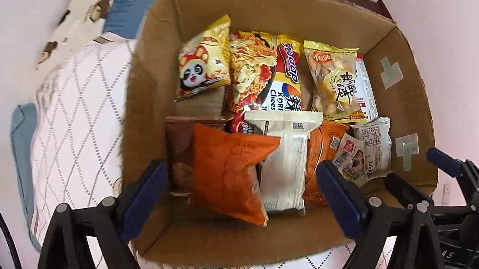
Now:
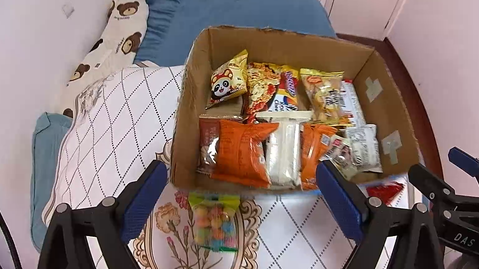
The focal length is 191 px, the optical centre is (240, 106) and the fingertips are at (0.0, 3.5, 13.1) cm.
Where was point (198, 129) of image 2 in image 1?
[163, 138]
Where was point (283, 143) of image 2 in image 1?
[282, 158]
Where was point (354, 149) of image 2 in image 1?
[367, 154]
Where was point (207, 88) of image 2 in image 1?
[175, 73]
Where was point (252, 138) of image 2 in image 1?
[239, 156]
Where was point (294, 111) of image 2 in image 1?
[298, 109]
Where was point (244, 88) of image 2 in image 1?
[226, 77]
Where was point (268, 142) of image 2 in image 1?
[263, 161]
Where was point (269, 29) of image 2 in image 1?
out of view
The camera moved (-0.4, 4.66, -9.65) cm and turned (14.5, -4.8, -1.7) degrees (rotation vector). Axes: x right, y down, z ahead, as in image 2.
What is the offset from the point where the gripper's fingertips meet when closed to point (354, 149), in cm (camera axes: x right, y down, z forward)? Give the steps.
In image 1: (367, 154)
Lens distortion: large, but it has little effect on this depth
With the camera's turn undone = (367, 154) rotated by (-14.5, 4.8, 1.7) degrees = (405, 221)
Shift in y = 221 - 149 = 72 px
Pixels from centre = 221 - 106 = 115 px
Depth = (focal length × move down - pixels from centre × move ahead) / shift = (191 × 4.66 - 115 × (-9.65)) / 72 = (890.06 - (-1109.75)) / 72 = 1999.81 / 72 = 27.8 cm
Right of the camera ≈ 19.4 cm
Down from the camera ≈ 7.3 cm
From the fingertips = (right, down, depth) - fingertips = (19.4, 7.3, 27.8) - (0.0, 3.5, 13.1) = (19.4, 3.8, 14.7) cm
Would closing now pinch that exact spot? no
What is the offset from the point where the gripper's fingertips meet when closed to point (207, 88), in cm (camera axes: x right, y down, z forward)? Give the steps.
In image 1: (175, 73)
Lens distortion: small
With the camera's turn undone = (175, 73) rotated by (-14.5, 4.8, 1.7) degrees = (193, 120)
Shift in y = 120 - 88 = 32 px
Pixels from centre = 120 - 106 = 14 px
Depth = (focal length × move down - pixels from centre × move ahead) / shift = (191 × 4.66 - 14 × (-9.65)) / 32 = (890.06 - (-135.1)) / 32 = 1025.16 / 32 = 32.0 cm
Right of the camera = (x - centre x) × depth / focal length = (207 - 240) × 32.0 / 191 = -5.5 cm
Down from the camera = (y - centre y) × depth / focal length = (88 - 106) × 32.0 / 191 = -3.0 cm
From the fingertips = (right, down, depth) - fingertips = (-5.5, -3.0, 32.0) - (0.0, 3.5, 13.1) = (-5.5, -6.5, 18.9) cm
Would closing now pinch that exact spot? no
